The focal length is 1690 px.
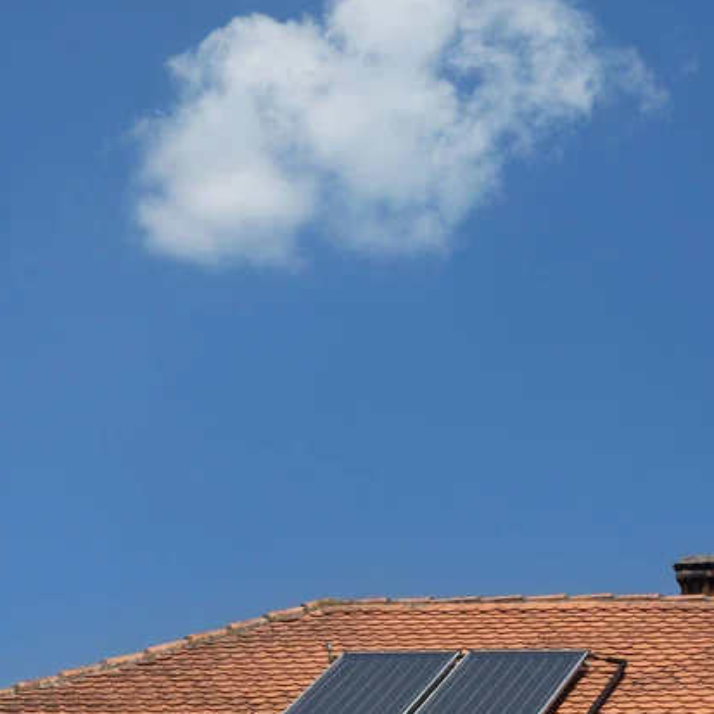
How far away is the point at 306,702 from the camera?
19.0 m

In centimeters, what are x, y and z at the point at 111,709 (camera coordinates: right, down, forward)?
(-293, 421, 2020)

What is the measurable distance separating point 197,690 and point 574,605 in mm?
5027

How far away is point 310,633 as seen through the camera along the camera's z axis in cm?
2206

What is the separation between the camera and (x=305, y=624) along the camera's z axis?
884 inches

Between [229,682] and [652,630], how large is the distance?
17.2 feet

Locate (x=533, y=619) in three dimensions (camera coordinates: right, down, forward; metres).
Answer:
(2.25, 3.36, 21.51)

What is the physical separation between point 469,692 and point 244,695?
2.96 metres

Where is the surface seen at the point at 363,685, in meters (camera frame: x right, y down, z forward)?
(0.08, 3.75, 19.25)

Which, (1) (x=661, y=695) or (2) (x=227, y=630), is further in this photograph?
(2) (x=227, y=630)

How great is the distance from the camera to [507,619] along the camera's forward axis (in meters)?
21.6

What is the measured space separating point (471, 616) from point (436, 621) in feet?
1.50

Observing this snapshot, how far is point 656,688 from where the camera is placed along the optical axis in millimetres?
18841

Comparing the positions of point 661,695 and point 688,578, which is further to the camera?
point 688,578

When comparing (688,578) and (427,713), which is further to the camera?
(688,578)

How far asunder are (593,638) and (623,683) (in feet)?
5.02

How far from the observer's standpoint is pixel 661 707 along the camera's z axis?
1834cm

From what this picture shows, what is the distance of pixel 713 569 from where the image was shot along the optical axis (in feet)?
73.8

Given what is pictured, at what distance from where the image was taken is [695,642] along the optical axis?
793 inches

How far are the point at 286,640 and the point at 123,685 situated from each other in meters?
2.22

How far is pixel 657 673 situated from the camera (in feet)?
63.2
